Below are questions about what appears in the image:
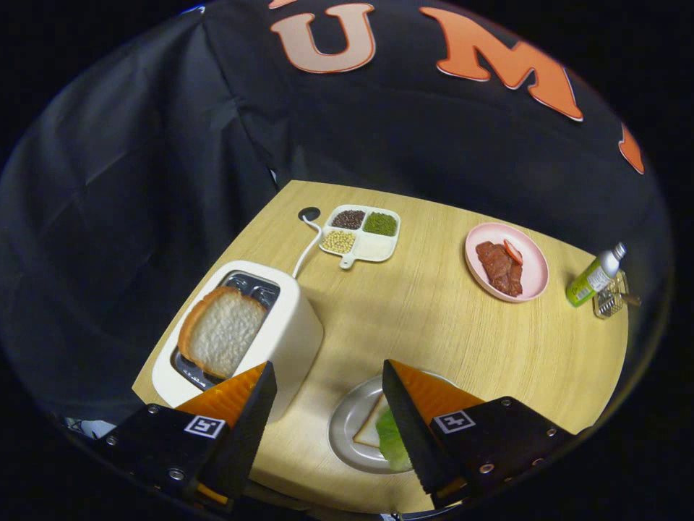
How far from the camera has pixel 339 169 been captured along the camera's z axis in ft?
2.508

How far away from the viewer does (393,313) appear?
38.0 cm

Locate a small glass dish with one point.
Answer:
(610, 299)

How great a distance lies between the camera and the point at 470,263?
0.400 metres

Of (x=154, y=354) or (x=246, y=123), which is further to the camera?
(x=246, y=123)

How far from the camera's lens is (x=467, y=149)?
47.5 cm

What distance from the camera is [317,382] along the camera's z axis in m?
0.307

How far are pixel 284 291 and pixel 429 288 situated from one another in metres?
0.274

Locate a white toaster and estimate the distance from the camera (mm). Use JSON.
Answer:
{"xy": [285, 340], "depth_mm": 209}

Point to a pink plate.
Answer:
(534,271)

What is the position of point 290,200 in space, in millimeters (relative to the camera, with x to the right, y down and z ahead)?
(-158, -196, 641)

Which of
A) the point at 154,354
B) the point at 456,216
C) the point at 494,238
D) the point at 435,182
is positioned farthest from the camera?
the point at 435,182

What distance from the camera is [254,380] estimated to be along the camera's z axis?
0.110 metres

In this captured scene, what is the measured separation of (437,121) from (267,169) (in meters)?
0.678

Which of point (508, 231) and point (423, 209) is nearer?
point (508, 231)

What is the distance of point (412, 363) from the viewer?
317 millimetres

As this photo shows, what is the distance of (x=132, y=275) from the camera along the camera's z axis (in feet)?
1.835

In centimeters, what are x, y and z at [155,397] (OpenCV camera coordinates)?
(-36.9, 30.6, 26.6)

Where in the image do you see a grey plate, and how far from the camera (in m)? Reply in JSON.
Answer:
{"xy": [348, 427], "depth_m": 0.246}

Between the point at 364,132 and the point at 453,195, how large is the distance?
32.5 cm

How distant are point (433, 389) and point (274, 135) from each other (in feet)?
3.056
